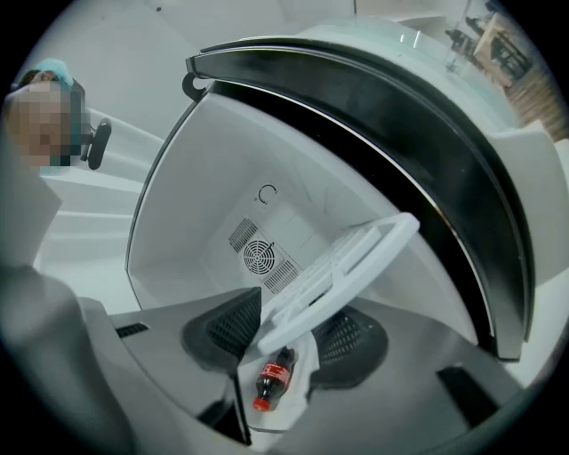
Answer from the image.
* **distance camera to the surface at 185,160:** 15.4 cm
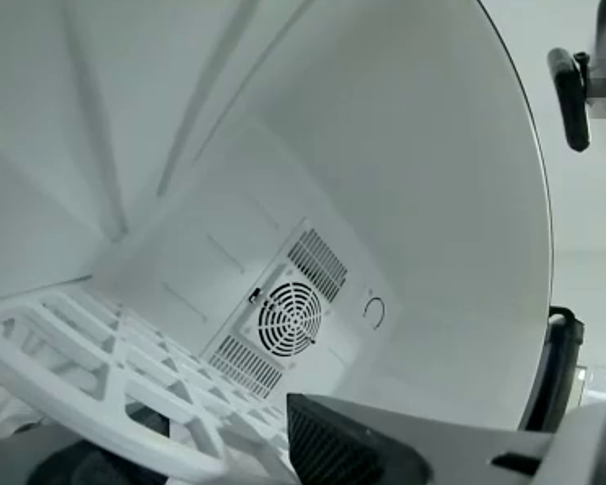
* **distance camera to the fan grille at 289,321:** 24.6 cm
